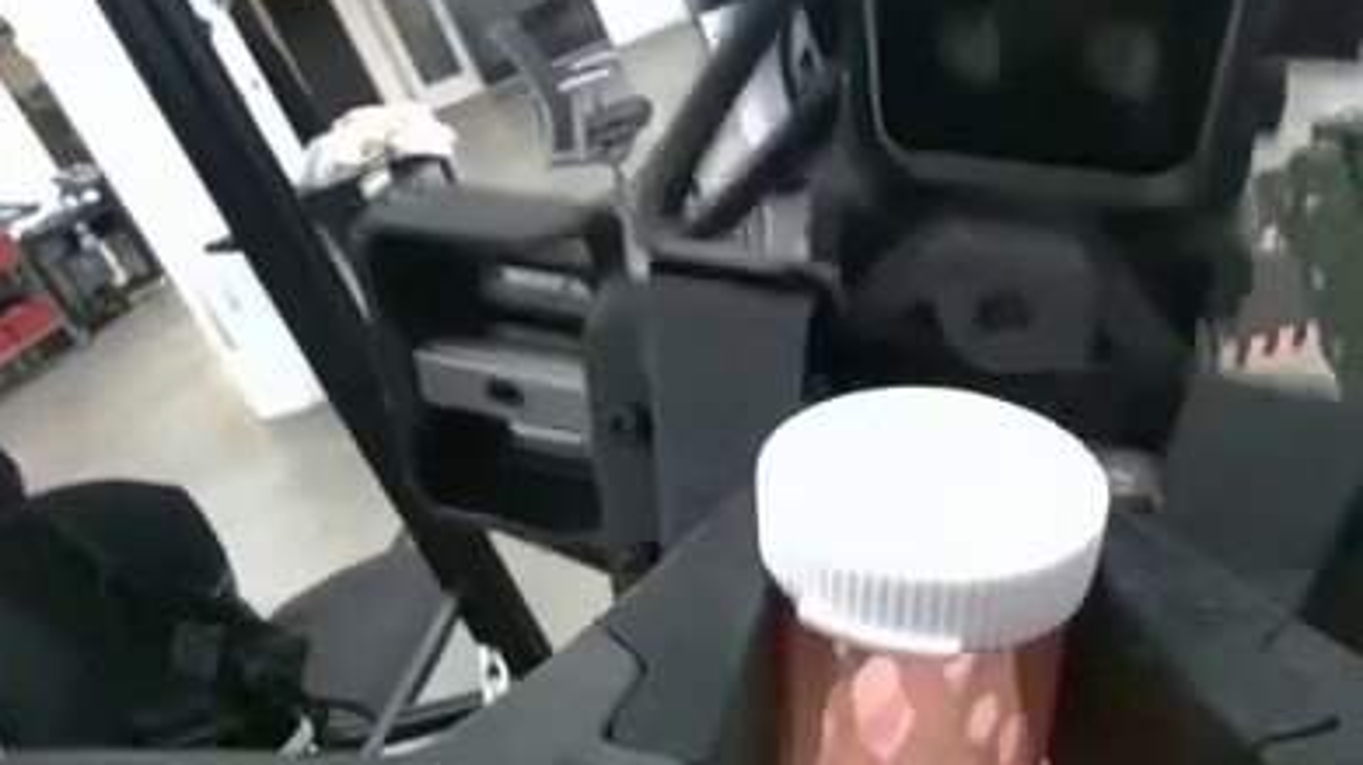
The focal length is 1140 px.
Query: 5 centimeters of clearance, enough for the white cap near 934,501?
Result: Yes.
